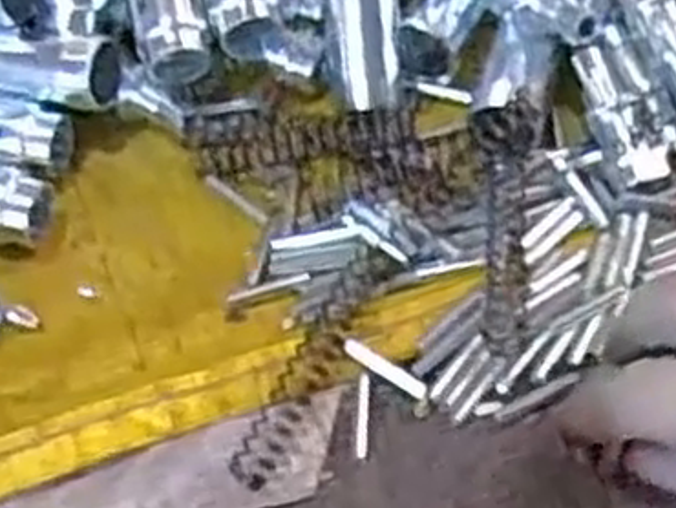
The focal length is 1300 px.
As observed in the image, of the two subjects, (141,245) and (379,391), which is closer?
(379,391)

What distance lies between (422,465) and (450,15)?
0.558 ft

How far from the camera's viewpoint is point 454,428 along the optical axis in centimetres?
37.9

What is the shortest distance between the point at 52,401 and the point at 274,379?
0.215ft

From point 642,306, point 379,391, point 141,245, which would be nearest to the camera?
point 642,306

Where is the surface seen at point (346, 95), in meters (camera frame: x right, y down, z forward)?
(0.003, -0.054, 0.443)

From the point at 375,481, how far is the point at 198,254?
97 mm

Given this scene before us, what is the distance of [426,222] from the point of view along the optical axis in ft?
1.359

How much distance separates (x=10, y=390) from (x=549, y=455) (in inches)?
6.25

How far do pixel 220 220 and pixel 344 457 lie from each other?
0.316 ft

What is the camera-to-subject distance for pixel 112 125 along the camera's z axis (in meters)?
0.451

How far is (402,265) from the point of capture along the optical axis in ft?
1.329

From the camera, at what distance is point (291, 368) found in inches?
15.11

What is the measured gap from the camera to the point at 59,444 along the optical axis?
372 mm

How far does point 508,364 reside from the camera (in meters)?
0.388

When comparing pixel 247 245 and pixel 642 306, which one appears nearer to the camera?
pixel 642 306

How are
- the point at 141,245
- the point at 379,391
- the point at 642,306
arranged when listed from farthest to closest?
the point at 141,245 → the point at 379,391 → the point at 642,306

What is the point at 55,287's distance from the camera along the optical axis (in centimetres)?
41.2

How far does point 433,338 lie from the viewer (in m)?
0.390

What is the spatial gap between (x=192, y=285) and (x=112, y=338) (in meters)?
0.030

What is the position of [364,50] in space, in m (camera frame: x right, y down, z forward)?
(0.009, -0.069, 0.437)

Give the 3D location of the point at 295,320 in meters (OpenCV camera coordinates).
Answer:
(-0.013, 0.020, 0.393)
